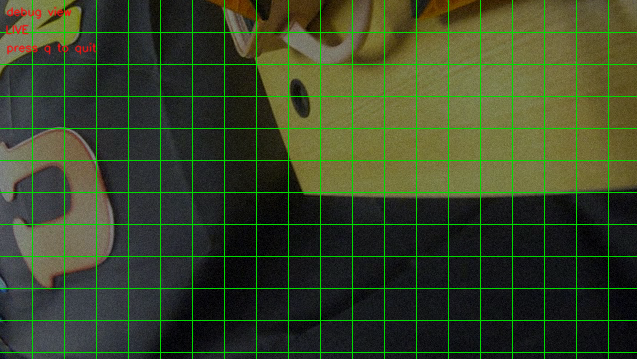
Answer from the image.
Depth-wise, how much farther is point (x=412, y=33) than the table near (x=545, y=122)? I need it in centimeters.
4.2 cm
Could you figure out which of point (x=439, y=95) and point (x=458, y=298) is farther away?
point (x=458, y=298)
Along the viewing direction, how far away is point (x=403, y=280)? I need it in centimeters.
44.2 cm
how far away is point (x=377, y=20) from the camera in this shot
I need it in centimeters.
16.2 cm
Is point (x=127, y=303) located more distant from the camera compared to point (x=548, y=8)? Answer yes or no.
yes
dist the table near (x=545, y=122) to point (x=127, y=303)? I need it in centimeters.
55.7 cm
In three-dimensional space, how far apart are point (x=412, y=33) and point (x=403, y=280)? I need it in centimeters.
42.8 cm
